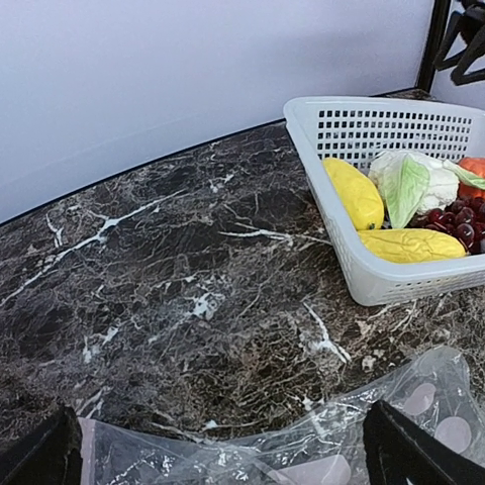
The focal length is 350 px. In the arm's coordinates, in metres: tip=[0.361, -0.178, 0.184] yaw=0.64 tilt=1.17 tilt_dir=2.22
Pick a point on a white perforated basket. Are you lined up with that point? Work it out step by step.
White perforated basket: pixel (349, 128)
Going straight down, the gripper lands at: (228, 476)
Offset right in the picture ≈ 0.159 m
Offset up in the picture ≈ 0.344 m
Picture right, in the arm's axes = (cos(yaw), sin(yaw)) = (cos(0.64), sin(0.64)) = (0.802, 0.597)
Picture up, in the arm's axes = (-sin(yaw), cos(yaw)) = (-0.597, 0.802)
Move = offset right × picture right + offset up × picture up = 0.159 × (0.802, 0.597) + 0.344 × (-0.597, 0.802) = (-0.078, 0.371) m
Target = tip + move = (0.361, -0.178) + (-0.078, 0.371) = (0.283, 0.193) m
Distance to move = √((-0.078)² + 0.371²) = 0.379 m
Lined up (within 0.02 m)? 0.379 ≥ 0.02, so no
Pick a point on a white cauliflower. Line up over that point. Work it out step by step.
White cauliflower: pixel (443, 182)
Going straight down, the gripper lands at: (228, 476)
Offset right in the picture ≈ 0.235 m
Offset up in the picture ≈ 0.233 m
Picture right, in the arm's axes = (cos(yaw), sin(yaw)) = (cos(0.64), sin(0.64)) = (0.802, 0.597)
Picture up, in the arm's axes = (-sin(yaw), cos(yaw)) = (-0.597, 0.802)
Move = offset right × picture right + offset up × picture up = 0.235 × (0.802, 0.597) + 0.233 × (-0.597, 0.802) = (0.049, 0.327) m
Target = tip + move = (0.361, -0.178) + (0.049, 0.327) = (0.410, 0.149) m
Distance to move = √(0.049² + 0.327²) = 0.331 m
Lined up already (within 0.02 m)? 0.331 ≥ 0.02, so no
